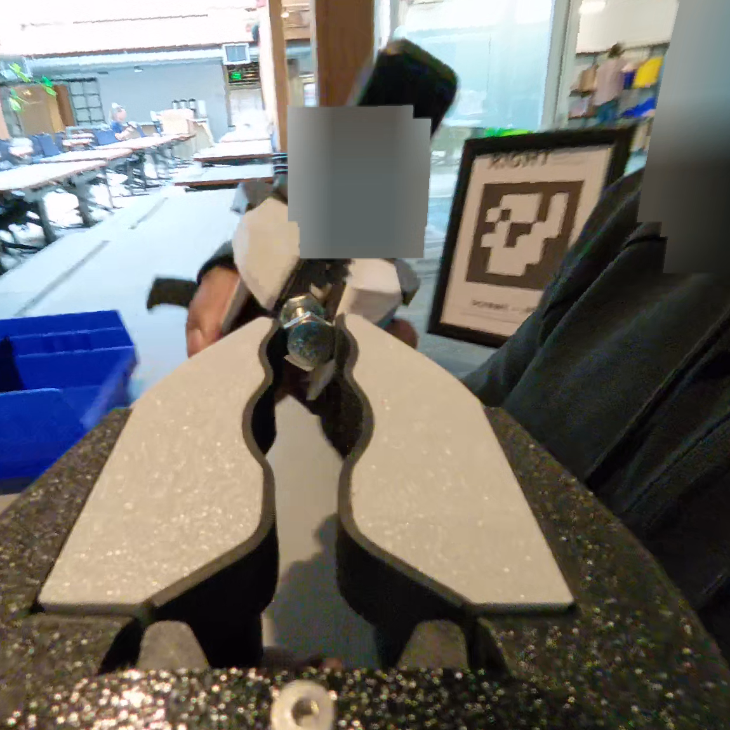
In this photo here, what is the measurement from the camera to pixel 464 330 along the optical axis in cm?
84.0

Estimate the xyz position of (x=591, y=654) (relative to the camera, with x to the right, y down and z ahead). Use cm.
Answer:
(2.6, 3.4, 6.3)

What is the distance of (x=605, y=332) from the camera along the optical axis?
1.107ft

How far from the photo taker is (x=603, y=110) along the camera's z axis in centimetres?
338.8

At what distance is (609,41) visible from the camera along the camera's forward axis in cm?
321.9

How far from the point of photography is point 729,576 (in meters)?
0.215

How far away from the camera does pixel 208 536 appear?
6.9 centimetres

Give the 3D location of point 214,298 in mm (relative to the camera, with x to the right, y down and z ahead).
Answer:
(-70, -30, 225)

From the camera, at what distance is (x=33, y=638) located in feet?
0.180

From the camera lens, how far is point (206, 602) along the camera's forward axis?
0.212ft

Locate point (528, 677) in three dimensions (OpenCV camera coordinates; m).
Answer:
(0.018, 0.035, 0.059)

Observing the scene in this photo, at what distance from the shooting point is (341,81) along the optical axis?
1607 mm
